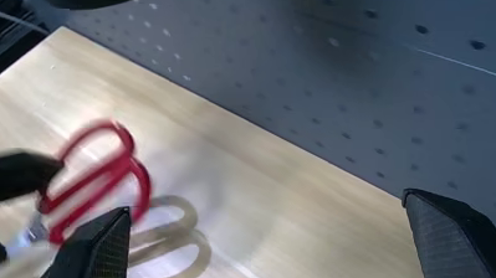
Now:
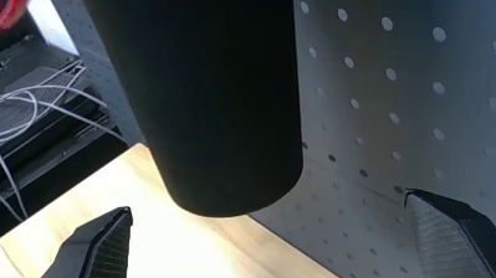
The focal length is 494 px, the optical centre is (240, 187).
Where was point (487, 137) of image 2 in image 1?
out of view
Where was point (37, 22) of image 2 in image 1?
out of view
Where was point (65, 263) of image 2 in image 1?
on the gripper
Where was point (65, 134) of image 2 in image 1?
out of view
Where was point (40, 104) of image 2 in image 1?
out of view
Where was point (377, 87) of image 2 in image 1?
out of view
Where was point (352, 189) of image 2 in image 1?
[285, 18]
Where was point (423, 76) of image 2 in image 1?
out of view
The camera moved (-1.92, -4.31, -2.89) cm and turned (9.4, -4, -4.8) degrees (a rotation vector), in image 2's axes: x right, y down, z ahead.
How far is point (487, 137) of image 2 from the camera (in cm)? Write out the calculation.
Same point in image 1: out of view, so can't triangulate
Depth by eye ≈ 19.1 cm
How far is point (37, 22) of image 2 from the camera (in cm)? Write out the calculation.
Same point in image 1: out of view, so can't triangulate
Depth by eye ≈ 112.5 cm
